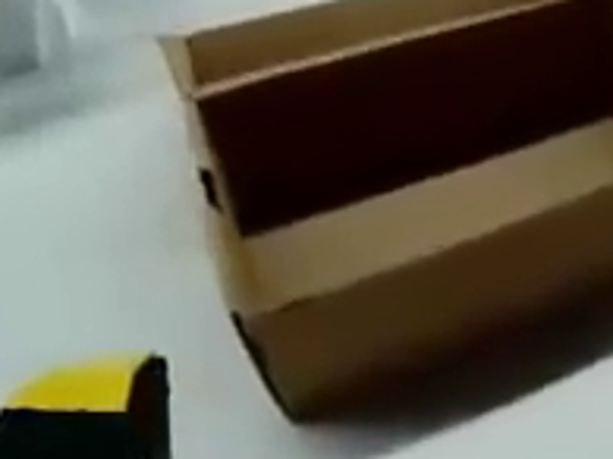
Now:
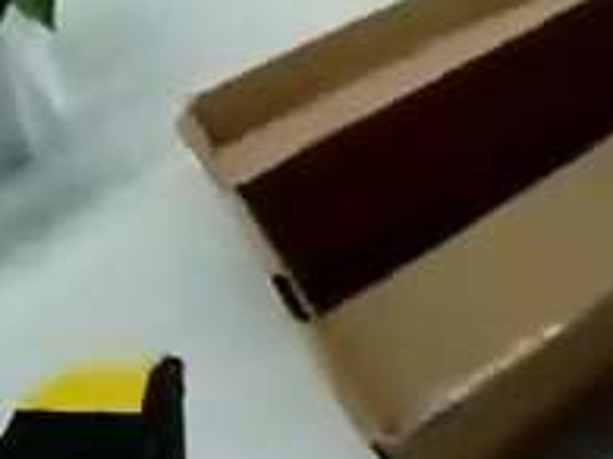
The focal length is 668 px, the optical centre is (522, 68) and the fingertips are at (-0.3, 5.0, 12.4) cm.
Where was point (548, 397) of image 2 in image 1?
[422, 328]
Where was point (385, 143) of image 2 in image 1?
[336, 92]
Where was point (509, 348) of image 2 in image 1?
[386, 261]
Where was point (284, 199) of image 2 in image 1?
[235, 119]
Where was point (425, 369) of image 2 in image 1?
[308, 274]
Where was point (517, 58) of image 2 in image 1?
[469, 44]
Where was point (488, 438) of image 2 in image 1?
[354, 353]
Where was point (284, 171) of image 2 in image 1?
[240, 94]
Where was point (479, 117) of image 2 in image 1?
[426, 89]
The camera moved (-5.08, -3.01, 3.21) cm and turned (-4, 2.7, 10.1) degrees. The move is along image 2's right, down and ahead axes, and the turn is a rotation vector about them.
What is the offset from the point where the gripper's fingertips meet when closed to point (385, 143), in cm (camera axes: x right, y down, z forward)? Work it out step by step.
In image 1: (336, 92)
Lens distortion: small
With the camera's turn undone = (336, 92) rotated by (4, -2.7, -10.1) degrees = (305, 81)
Disparity in x = 305 − 385 = -80 px
Pixels from centre = 305 − 522 = -217 px
Depth = (focal length × move right − pixels from centre × move ahead) / disparity = (668 × (-5.08) − (-217) × 3.21) / (-80) = (-3393.44 − (-696.57)) / (-80) = -2696.87 / (-80) = 33.7 cm
Right of the camera = (x − centre x) × depth / focal length = (385 − 522) × 33.7 / 668 = -6.9 cm
Down from the camera = (y − centre y) × depth / focal length = (143 − 68) × 33.7 / 668 = 3.8 cm
Offset = (right, down, depth) − fingertips = (-6.9, 3.8, 33.7) − (-0.3, 5.0, 12.4) = (-6.6, -1.2, 21.3) cm
Between the fingers? no
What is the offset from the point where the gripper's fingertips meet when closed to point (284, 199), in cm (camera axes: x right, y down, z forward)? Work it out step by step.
In image 1: (235, 119)
Lens distortion: large, but it mostly cancels out here
With the camera's turn undone = (235, 119) rotated by (4, -2.7, -10.1) degrees = (208, 126)
Disparity in x = 208 − 284 = -76 px
Pixels from centre = 208 − 522 = -314 px
Depth = (focal length × move right − pixels from centre × move ahead) / disparity = (668 × (-5.08) − (-314) × 3.21) / (-76) = (-3393.44 − (-1007.94)) / (-76) = -2385.5 / (-76) = 31.4 cm
Right of the camera ≈ -11.9 cm
Down from the camera ≈ 6.5 cm
Offset = (right, down, depth) − fingertips = (-11.9, 6.5, 31.4) − (-0.3, 5.0, 12.4) = (-11.6, 1.5, 19.0) cm
Between the fingers? no
